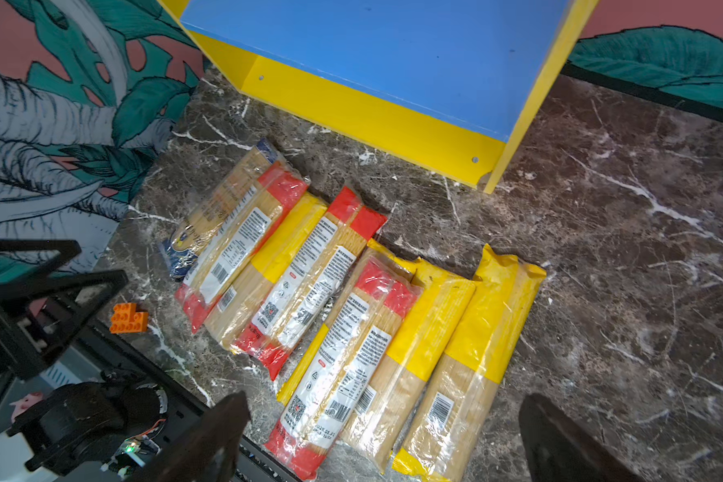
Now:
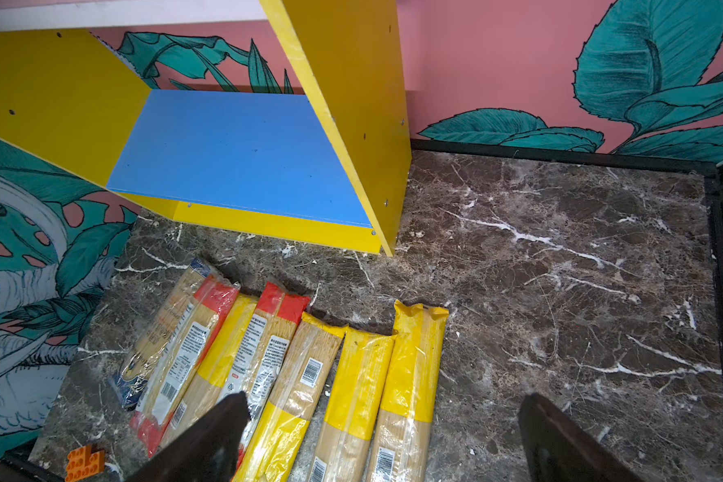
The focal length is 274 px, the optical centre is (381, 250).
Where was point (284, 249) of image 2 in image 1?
[362, 155]
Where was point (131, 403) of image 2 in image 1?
[179, 275]
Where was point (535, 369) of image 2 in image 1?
[634, 363]
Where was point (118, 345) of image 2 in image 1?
[169, 213]
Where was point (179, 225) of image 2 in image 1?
[246, 99]
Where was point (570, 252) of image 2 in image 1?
[722, 244]
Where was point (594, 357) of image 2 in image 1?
[714, 370]
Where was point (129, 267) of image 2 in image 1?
[187, 133]
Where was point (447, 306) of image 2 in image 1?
[544, 266]
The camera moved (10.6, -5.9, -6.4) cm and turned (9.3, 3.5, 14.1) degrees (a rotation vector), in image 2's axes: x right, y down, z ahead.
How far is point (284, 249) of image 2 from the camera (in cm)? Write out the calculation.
In image 1: (362, 155)
Lens distortion: small
With the camera's turn undone = (362, 155) rotated by (-9.3, -3.5, -14.1) degrees = (330, 211)
Disparity in x = 330 - 284 = 46 px
Pixels from centre = 330 - 381 = -51 px
Depth = (focal length · move right - pixels from centre · move ahead) / disparity = (274 · 10.6 - (-51) · (-6.4)) / 46 = (2904.4 - 326.4) / 46 = 2578 / 46 = 56.0 cm
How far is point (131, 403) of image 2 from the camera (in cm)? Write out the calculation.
In image 1: (179, 275)
Lens distortion: small, but non-square pixels can throw off triangulation
Depth by eye ≈ 48.5 cm
